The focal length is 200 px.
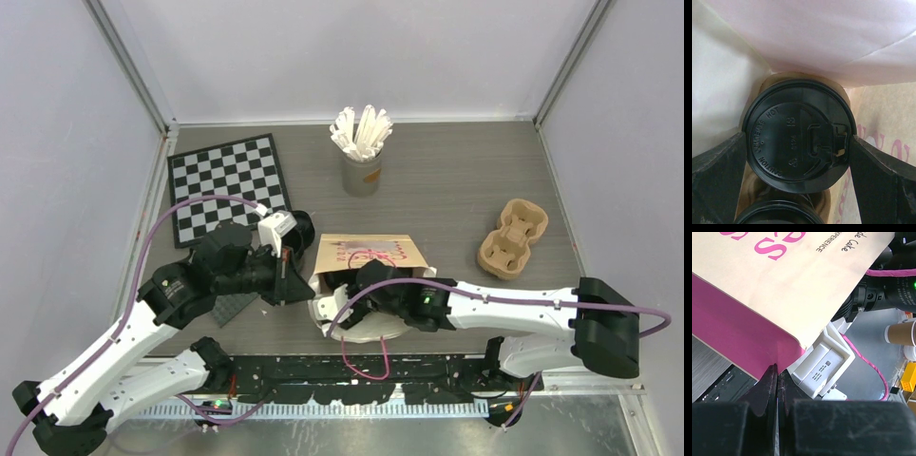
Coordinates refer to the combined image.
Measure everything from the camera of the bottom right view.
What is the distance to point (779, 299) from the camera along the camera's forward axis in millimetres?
115

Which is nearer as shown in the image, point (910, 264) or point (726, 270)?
point (726, 270)

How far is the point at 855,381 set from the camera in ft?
2.049

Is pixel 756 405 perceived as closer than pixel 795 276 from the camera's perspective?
Yes

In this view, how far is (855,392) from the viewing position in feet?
2.064

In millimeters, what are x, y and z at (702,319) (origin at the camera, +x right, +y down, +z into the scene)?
(-86, -21, 162)

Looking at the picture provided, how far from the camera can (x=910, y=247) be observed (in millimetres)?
152

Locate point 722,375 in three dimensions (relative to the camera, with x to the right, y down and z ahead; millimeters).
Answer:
(-146, 55, 343)

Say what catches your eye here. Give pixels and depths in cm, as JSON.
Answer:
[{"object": "pink side panel", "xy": [699, 320], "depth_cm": 16.8}, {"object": "paper bag", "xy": [769, 288], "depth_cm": 11.8}]

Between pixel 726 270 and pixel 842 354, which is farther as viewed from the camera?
pixel 842 354

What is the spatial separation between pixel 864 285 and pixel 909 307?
4.4 cm

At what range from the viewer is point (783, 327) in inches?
4.21

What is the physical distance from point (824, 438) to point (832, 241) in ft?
0.453

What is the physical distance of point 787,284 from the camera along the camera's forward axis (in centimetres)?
12.0

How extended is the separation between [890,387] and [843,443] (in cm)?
82.5

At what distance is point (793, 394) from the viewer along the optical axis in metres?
0.089

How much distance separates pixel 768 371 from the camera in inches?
4.92
